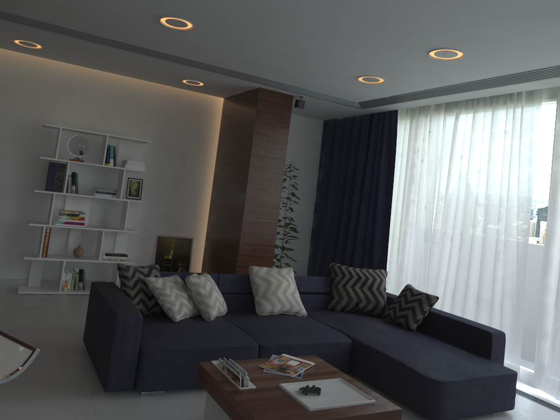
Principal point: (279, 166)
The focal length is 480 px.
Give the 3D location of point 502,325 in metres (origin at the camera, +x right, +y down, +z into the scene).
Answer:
(1.99, 1.42, 4.32)

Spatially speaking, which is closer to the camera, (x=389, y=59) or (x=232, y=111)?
(x=389, y=59)

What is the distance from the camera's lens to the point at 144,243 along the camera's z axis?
6009mm

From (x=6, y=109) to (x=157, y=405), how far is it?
3861 mm

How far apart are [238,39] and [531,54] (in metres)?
2.18

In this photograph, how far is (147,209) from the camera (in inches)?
237

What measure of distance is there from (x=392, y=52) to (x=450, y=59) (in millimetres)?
449

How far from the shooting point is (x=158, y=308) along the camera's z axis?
3.76m

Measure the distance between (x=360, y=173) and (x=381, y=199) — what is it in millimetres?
520

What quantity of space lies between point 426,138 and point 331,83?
135cm

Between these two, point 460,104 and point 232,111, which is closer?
point 460,104

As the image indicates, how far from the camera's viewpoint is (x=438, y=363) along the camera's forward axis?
3.40 metres

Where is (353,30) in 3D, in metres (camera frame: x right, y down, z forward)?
(0.51, -0.96, 3.38)

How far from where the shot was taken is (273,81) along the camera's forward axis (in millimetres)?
5143

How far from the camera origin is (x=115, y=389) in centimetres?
295

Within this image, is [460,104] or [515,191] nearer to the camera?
[515,191]

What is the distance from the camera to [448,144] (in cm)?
518

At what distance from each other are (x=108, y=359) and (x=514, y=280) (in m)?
3.45

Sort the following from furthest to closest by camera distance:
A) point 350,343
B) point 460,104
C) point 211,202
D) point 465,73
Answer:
point 211,202 → point 460,104 → point 465,73 → point 350,343

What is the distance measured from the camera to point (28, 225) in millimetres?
5107

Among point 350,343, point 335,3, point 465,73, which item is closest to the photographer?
point 335,3

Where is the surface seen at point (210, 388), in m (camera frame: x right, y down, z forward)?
(-0.37, 1.18, 2.57)

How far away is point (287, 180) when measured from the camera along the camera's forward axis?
6.88 metres
